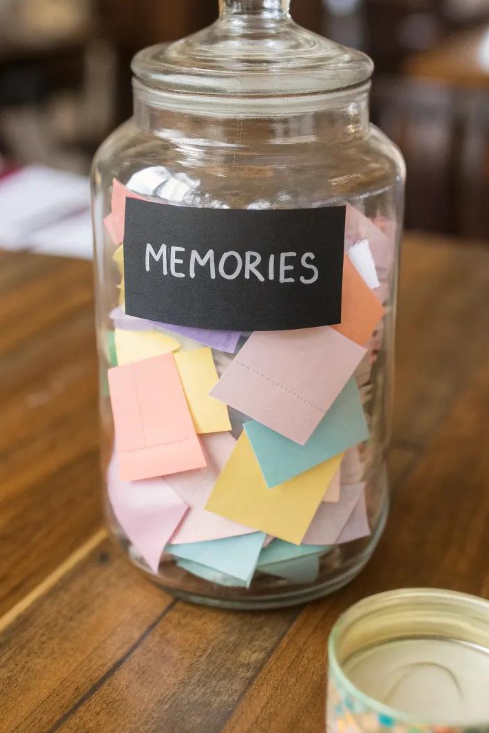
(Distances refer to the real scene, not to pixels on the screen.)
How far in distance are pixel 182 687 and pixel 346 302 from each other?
0.21 metres

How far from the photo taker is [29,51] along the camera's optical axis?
3.00 metres

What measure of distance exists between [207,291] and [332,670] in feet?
0.62

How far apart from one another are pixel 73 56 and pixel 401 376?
2.73 meters

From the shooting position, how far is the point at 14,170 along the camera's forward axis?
156 centimetres

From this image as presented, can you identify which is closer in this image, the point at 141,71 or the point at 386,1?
the point at 141,71

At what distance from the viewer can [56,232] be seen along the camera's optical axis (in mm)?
1248

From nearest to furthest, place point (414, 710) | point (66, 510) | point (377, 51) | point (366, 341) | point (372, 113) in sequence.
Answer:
point (414, 710)
point (366, 341)
point (66, 510)
point (372, 113)
point (377, 51)

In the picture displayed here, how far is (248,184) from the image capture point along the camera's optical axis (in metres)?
0.50

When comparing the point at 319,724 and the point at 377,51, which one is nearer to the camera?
the point at 319,724

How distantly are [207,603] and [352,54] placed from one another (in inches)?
12.2

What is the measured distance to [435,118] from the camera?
2.47 m

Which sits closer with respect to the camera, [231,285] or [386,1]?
[231,285]

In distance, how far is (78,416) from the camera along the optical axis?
30.7 inches

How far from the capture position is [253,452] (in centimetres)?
51

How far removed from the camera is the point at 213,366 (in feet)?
1.64

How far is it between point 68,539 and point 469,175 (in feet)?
6.17

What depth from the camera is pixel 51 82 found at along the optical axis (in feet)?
10.5

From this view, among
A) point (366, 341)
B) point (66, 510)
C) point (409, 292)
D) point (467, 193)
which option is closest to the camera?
point (366, 341)

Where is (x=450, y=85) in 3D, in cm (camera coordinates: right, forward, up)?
(54, 251, 73)

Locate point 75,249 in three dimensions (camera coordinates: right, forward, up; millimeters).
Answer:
(-208, 1183, 144)

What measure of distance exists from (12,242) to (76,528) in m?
0.66

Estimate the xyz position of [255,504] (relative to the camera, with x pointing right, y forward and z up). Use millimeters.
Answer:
(6, 511, -72)
